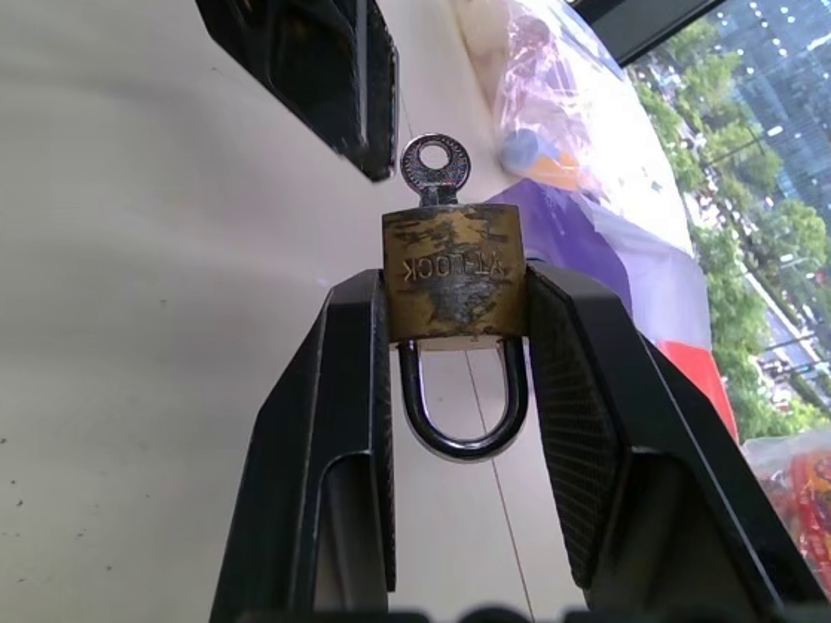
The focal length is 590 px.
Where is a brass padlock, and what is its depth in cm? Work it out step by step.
Pixel: (454, 257)
Edges: (451, 139), (460, 459)
Size in pixels = √((460 − 451)² + (459 − 139)²) = 320 px
Actual size ≈ 5.7 cm
Distance = focal length × actual size ÷ size in pixels = 590 × 5.7 ÷ 320 = 10.5 cm
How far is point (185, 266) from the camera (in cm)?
21.1
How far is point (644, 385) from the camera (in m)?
0.06
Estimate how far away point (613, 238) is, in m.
0.30
